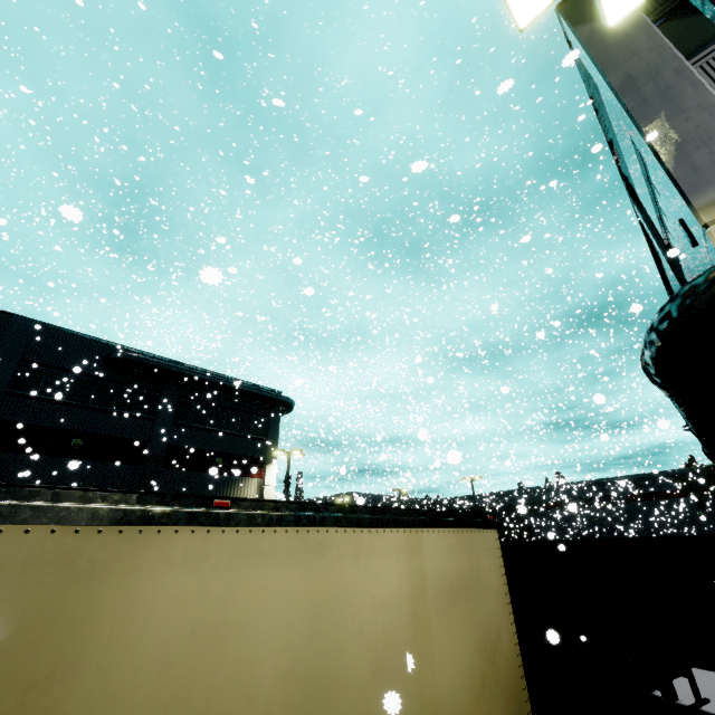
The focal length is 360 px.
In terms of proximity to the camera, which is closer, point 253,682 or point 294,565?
point 253,682

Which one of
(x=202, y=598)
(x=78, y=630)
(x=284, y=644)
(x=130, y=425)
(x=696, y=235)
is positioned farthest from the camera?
(x=130, y=425)

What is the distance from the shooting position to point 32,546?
208cm

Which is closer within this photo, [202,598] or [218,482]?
[202,598]

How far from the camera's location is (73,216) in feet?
10.5

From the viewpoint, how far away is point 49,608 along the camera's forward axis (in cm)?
204

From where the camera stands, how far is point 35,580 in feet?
6.68

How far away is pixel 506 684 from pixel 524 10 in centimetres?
887

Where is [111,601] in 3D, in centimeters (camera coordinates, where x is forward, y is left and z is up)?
(223, 154, -152)

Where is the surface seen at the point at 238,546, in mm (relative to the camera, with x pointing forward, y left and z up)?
(2881, 959, -1526)

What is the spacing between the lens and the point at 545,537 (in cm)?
5472

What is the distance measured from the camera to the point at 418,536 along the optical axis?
14.5 ft

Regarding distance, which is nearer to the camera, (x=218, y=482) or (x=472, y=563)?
(x=472, y=563)

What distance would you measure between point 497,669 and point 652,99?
31.1 feet

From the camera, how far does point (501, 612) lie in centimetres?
508

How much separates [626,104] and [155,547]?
32.4ft

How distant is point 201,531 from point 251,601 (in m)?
0.70

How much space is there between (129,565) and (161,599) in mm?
322

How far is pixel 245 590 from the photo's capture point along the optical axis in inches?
110

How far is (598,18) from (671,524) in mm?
58530

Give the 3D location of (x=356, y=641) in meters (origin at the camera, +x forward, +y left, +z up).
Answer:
(3.33, 0.01, -2.65)

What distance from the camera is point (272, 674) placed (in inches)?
107

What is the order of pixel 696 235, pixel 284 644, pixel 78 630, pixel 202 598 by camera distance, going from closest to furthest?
pixel 78 630, pixel 202 598, pixel 284 644, pixel 696 235
